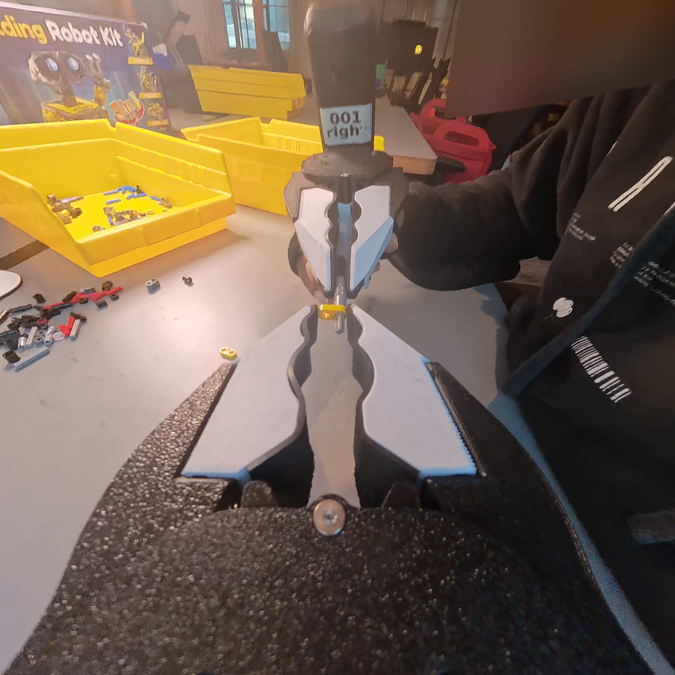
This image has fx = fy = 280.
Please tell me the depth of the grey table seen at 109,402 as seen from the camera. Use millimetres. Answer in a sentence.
The camera sees the grey table seen at 109,402 at a depth of 215 mm.

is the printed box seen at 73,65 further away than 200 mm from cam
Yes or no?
yes

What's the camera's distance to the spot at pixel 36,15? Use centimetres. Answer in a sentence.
The distance between the lens and the spot at pixel 36,15 is 38.7 cm.

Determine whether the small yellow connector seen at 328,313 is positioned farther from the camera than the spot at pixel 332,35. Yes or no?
no

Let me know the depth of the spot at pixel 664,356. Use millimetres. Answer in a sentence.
From the lens, the spot at pixel 664,356 is about 141 mm away.

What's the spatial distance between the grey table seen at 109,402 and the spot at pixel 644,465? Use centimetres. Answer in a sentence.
Going straight from the grey table seen at 109,402 to the spot at pixel 644,465 covers 33.6 cm.

